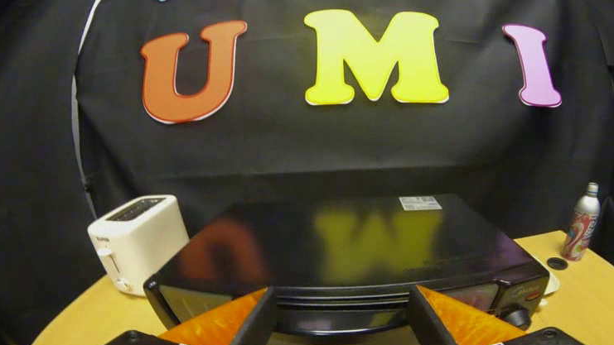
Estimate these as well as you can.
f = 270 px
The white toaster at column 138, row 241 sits 36 cm from the camera.
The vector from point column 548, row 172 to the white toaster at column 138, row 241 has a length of 93 cm.
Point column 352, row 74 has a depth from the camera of 54 cm.
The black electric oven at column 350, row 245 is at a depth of 20 cm.
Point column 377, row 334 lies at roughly 13 cm from the camera.
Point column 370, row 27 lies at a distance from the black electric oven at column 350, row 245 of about 57 cm.
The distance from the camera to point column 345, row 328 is 12 cm.
